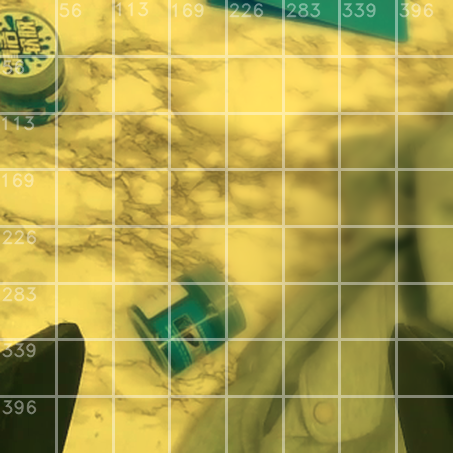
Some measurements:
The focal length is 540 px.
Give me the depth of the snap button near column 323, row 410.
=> 388 millimetres.
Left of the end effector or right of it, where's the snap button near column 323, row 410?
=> Right.
